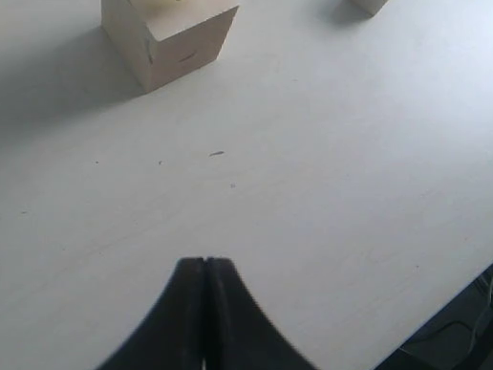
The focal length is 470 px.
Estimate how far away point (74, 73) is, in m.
0.412
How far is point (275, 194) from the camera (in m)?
0.413
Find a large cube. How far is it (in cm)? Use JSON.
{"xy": [178, 31], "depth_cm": 35.4}
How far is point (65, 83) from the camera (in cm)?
40.7
